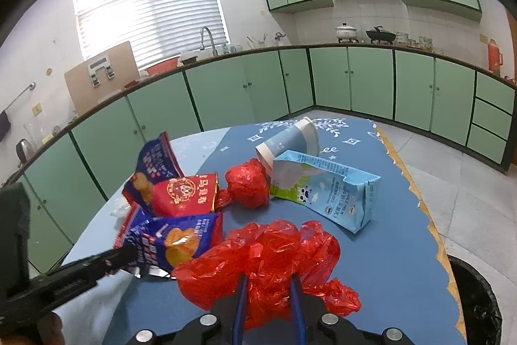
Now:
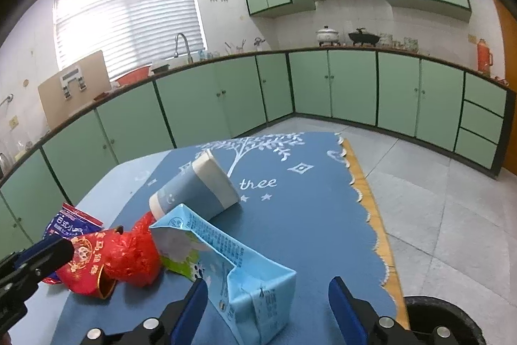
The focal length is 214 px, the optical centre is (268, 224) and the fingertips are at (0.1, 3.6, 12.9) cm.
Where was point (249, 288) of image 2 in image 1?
[362, 180]
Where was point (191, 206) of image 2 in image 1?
[297, 151]
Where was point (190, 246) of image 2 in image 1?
[301, 174]
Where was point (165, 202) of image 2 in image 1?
[276, 148]
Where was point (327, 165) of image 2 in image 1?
[369, 140]
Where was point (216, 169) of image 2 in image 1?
[313, 129]
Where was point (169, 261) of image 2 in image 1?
[277, 190]
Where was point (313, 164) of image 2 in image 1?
[359, 139]
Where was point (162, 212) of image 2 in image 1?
[273, 155]
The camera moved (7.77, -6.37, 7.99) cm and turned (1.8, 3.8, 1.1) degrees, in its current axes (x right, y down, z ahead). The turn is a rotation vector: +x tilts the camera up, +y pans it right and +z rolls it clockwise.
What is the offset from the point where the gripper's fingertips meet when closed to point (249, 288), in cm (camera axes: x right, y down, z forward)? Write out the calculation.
Same point in image 1: (362, 180)
Lens distortion: small
Corrected for the turn = (362, 180) rotated by (-1.8, -3.8, -1.1) degrees = (344, 186)
Disparity in y = 186 − 288 = -102 px
Pixels from centre = 186 − 224 = -38 px
Depth = (focal length × move down − pixels from centre × move ahead) ÷ disparity = (214 × (-6.37) − (-38) × 7.99) ÷ (-102) = (-1363.18 − (-303.62)) ÷ (-102) = -1059.56 ÷ (-102) = 10.4 cm
Right of the camera = (x − centre x) × depth ÷ focal length = (249 − 268) × 10.4 ÷ 214 = -0.9 cm
Down from the camera = (y − centre y) × depth ÷ focal length = (288 − 224) × 10.4 ÷ 214 = 3.1 cm
From the fingertips = (right, down, depth) − fingertips = (-0.9, 3.1, 10.4) − (0.1, 3.6, 12.9) = (-1.0, -0.5, -2.5) cm
Would the fingertips close on that exact spot? maybe
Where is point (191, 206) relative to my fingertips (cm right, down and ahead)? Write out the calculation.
Same point in image 1: (297, 151)
Lens distortion: small
Corrected for the turn = (297, 151) rotated by (-1.8, -3.8, -1.1) degrees = (281, 158)
Disparity in x = 281 − 191 = 90 px
Pixels from centre = 281 − 268 = 13 px
Depth = (focal length × move right − pixels from centre × move ahead) ÷ disparity = (214 × 7.77 − 13 × 7.99) ÷ 90 = (1662.78 − 103.87) ÷ 90 = 1558.91 ÷ 90 = 17.3 cm
Right of the camera ≈ -6.5 cm
Down from the camera ≈ -1.5 cm
From the fingertips = (right, down, depth) − fingertips = (-6.5, -1.5, 17.3) − (0.1, 3.6, 12.9) = (-6.6, -5.1, 4.4) cm
Would the fingertips close on that exact spot? no
